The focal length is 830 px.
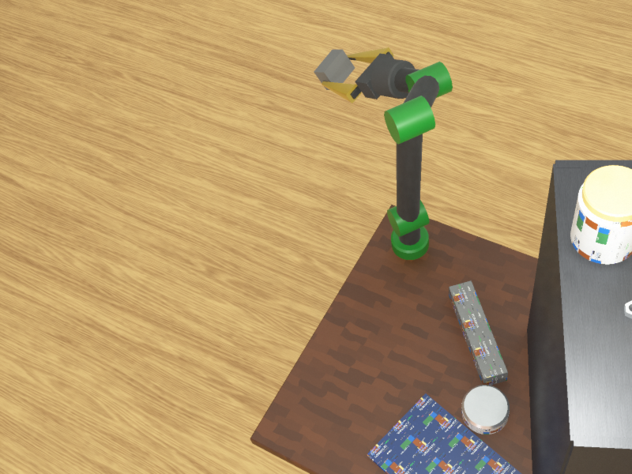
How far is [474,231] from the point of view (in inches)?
109.05

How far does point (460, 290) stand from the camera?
1.636m

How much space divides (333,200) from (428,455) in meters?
1.524

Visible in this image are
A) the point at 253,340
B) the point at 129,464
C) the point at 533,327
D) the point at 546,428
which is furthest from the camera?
the point at 253,340

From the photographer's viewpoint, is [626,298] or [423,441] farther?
[423,441]

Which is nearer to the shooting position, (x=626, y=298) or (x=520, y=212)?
(x=626, y=298)

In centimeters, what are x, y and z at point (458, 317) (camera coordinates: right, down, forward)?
(27.8, 15.8, 162.8)

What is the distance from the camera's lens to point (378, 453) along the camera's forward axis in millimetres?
1510

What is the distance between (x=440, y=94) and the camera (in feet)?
4.924

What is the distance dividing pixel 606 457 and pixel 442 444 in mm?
544

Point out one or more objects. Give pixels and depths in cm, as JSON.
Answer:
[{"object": "jar", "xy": [604, 216], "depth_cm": 100.4}, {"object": "box", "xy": [478, 334], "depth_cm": 157.9}, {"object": "block", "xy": [334, 67], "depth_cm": 171.5}, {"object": "can", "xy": [485, 409], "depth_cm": 150.1}]

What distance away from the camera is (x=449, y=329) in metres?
1.635

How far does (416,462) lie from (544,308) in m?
0.400

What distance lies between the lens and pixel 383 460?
4.927ft

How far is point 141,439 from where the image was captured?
8.295ft

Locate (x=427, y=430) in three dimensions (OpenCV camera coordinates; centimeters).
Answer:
(20.4, 35.3, 152.0)

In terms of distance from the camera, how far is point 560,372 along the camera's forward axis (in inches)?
42.17

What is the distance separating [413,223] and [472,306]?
0.196 metres
